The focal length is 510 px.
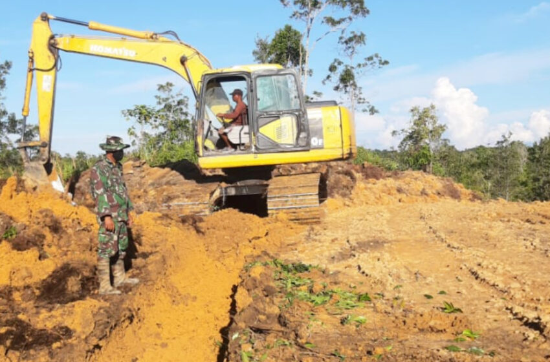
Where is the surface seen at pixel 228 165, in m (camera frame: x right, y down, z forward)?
(-0.88, -0.29, 9.67)

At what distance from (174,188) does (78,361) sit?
19.7ft

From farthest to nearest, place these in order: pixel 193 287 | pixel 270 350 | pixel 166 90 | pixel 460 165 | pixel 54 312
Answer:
pixel 460 165
pixel 166 90
pixel 193 287
pixel 54 312
pixel 270 350

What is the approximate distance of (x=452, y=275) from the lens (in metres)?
6.18

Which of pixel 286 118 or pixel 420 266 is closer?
pixel 420 266

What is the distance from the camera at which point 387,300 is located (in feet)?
17.0

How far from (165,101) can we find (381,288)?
18965 mm

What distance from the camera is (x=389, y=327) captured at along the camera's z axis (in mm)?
4406

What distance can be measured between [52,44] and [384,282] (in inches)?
309

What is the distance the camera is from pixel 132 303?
226 inches

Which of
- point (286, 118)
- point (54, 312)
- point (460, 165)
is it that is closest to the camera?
point (54, 312)

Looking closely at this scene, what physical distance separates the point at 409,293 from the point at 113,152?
383 centimetres

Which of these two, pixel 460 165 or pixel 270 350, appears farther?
pixel 460 165

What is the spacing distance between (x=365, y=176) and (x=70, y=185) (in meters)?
8.90

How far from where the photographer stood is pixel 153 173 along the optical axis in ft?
36.7

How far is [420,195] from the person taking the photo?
50.3 ft

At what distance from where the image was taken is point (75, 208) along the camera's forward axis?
8445 millimetres

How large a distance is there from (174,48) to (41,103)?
2.80 meters

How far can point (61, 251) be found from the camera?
716 cm

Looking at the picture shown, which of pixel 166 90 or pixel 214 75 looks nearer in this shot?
pixel 214 75

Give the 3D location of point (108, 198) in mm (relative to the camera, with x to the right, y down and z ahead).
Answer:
(-1981, 204, 6039)

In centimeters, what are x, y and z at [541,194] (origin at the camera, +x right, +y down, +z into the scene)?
(1589, 83, 3031)

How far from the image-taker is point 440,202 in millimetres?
14273
